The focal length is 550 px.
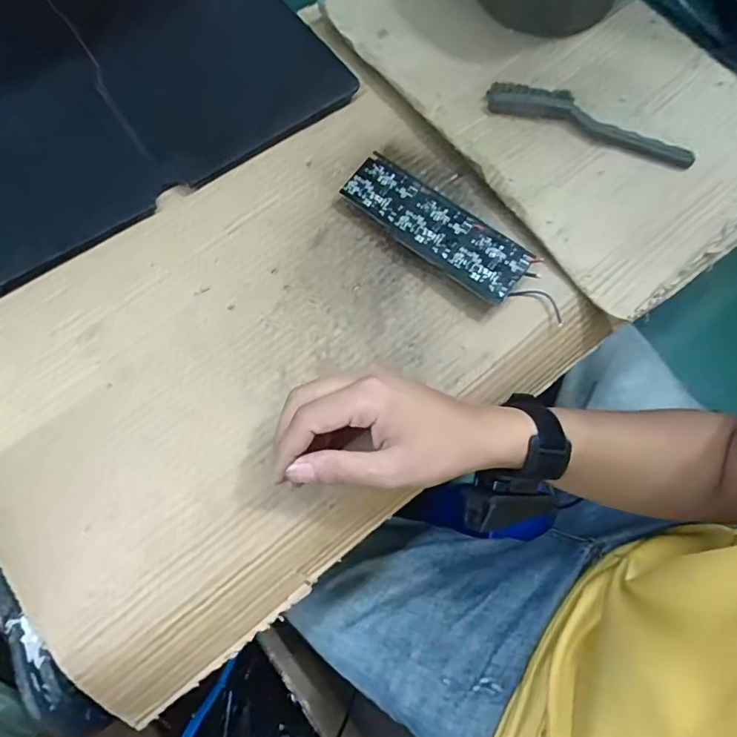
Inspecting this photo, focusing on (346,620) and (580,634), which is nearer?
(580,634)

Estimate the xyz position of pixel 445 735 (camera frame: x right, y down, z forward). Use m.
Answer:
(0.071, 0.335, 0.499)

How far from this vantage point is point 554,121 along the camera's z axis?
45.4cm

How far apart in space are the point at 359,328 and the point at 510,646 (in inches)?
12.53

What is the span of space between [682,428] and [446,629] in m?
0.28

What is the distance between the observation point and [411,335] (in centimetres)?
41.3

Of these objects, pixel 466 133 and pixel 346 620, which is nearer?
pixel 466 133

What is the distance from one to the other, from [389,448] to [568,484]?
0.16 meters

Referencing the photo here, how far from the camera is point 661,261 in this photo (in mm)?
431

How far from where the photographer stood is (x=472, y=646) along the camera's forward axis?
0.50 metres

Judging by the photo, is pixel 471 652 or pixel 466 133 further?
pixel 471 652

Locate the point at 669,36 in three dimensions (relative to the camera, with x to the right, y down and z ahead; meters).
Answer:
(0.268, -0.296, 0.487)

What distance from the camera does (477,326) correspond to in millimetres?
414

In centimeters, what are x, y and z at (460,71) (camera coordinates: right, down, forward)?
(8.1, -26.2, 48.2)

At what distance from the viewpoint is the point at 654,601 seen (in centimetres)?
36.2

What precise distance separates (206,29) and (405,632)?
60.4cm

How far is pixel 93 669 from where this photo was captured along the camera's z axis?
350 millimetres

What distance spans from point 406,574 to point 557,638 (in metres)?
0.17

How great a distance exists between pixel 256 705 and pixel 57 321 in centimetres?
78.3

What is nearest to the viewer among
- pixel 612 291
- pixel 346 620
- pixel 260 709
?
pixel 612 291

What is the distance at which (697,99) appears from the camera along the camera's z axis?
0.47m

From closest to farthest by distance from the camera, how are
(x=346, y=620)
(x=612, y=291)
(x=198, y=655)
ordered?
(x=198, y=655) → (x=612, y=291) → (x=346, y=620)

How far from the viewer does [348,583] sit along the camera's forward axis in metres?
0.59
